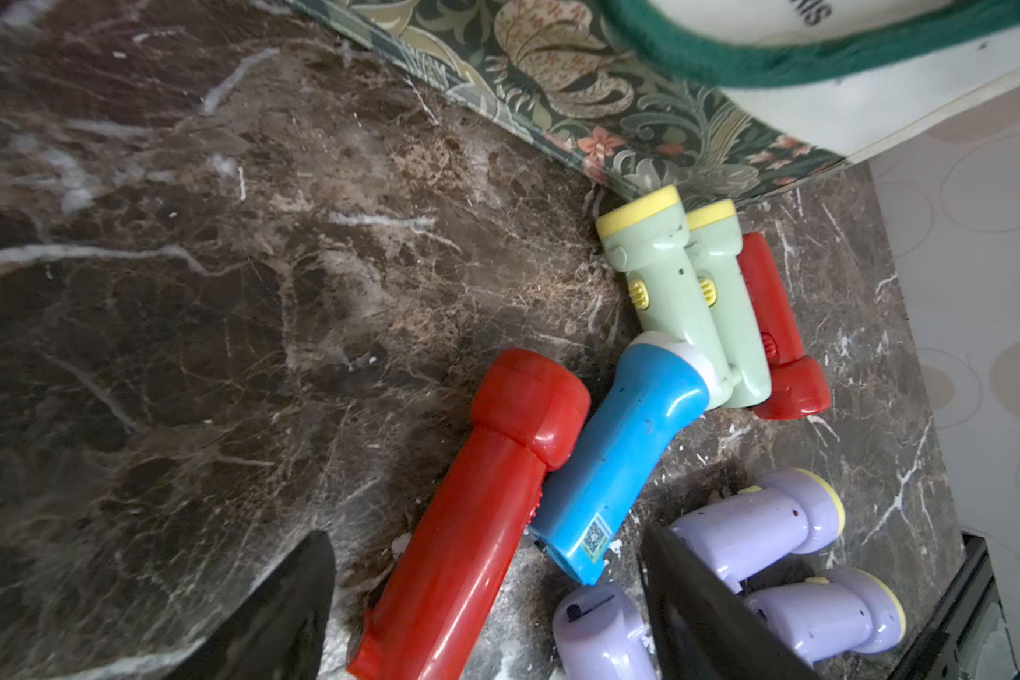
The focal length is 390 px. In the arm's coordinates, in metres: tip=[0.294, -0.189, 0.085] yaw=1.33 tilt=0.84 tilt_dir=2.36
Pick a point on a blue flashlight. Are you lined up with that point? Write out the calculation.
Blue flashlight: at (657, 399)
Where the gripper would land, going straight down: (394, 502)
Gap right in the picture ≈ 0.115 m
Gap up in the picture ≈ 0.039 m
Picture right, in the arm's axes = (cos(yaw), sin(yaw)) = (cos(1.33), sin(1.33)) = (0.238, 0.971)
Picture up, in the arm's axes = (-sin(yaw), cos(yaw)) = (-0.971, 0.238)
Move = gap right × picture right + gap up × picture up = 0.115 × (0.238, 0.971) + 0.039 × (-0.971, 0.238) = (-0.010, 0.121) m
Target = tip + move = (0.294, -0.189) + (-0.010, 0.121) = (0.284, -0.068) m
Distance to move = √((-0.010)² + 0.121²) = 0.121 m
Lined up (within 0.02 m)? 0.121 ≥ 0.02, so no
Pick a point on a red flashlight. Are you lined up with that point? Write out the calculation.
Red flashlight: at (424, 625)
Where the gripper would land, going straight down: (394, 502)
Gap right in the picture ≈ 0.002 m
Gap up in the picture ≈ -0.032 m
Picture right, in the arm's axes = (cos(yaw), sin(yaw)) = (cos(1.33), sin(1.33)) = (0.238, 0.971)
Picture up, in the arm's axes = (-sin(yaw), cos(yaw)) = (-0.971, 0.238)
Move = gap right × picture right + gap up × picture up = 0.002 × (0.238, 0.971) + (-0.032) × (-0.971, 0.238) = (0.032, -0.006) m
Target = tip + move = (0.294, -0.189) + (0.032, -0.006) = (0.326, -0.195) m
Distance to move = √(0.032² + (-0.006)²) = 0.033 m
Lined up (within 0.02 m)? 0.033 ≥ 0.02, so no
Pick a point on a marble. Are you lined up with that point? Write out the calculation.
Marble: at (249, 251)
Where the gripper would land, going straight down: (394, 502)
Gap right in the picture ≈ -0.061 m
Gap up in the picture ≈ 0.088 m
Picture right, in the arm's axes = (cos(yaw), sin(yaw)) = (cos(1.33), sin(1.33)) = (0.238, 0.971)
Picture up, in the arm's axes = (-sin(yaw), cos(yaw)) = (-0.971, 0.238)
Move = gap right × picture right + gap up × picture up = -0.061 × (0.238, 0.971) + 0.088 × (-0.971, 0.238) = (-0.100, -0.038) m
Target = tip + move = (0.294, -0.189) + (-0.100, -0.038) = (0.194, -0.227) m
Distance to move = √((-0.100)² + (-0.038)²) = 0.107 m
Lined up (within 0.02 m)? 0.107 ≥ 0.02, so no
